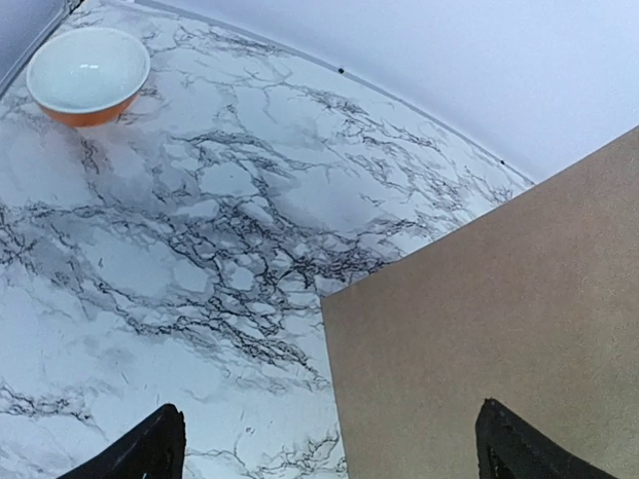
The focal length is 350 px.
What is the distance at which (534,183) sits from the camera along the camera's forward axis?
0.73m

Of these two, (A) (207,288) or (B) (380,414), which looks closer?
(B) (380,414)

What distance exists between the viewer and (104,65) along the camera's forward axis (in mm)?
271

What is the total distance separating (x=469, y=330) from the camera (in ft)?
0.58

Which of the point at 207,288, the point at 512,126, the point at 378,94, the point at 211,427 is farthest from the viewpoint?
the point at 512,126

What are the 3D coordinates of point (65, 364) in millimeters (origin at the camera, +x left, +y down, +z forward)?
(190, 92, 200)

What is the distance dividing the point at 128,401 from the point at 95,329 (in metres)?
0.06

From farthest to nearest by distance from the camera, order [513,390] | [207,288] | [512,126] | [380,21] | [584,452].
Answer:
[512,126] → [380,21] → [207,288] → [513,390] → [584,452]

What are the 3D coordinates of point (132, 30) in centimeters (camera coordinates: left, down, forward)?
(23.4, -26.1, 33.7)

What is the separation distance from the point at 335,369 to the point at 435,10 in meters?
0.48

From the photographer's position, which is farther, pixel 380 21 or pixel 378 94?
pixel 378 94

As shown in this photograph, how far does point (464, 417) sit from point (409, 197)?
0.32 meters

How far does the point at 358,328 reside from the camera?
0.27 metres

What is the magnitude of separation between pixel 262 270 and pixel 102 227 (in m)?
0.15

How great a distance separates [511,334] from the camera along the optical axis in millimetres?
151

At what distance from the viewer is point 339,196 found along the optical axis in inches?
15.12

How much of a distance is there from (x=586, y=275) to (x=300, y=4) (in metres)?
0.48

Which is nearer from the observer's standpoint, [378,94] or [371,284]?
[371,284]

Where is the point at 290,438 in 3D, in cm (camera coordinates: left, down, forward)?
(2.5, 16.7, 25.9)

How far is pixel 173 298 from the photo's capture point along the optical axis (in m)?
0.26

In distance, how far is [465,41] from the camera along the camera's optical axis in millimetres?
440

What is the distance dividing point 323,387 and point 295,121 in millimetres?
294

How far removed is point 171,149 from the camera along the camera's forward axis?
0.31m
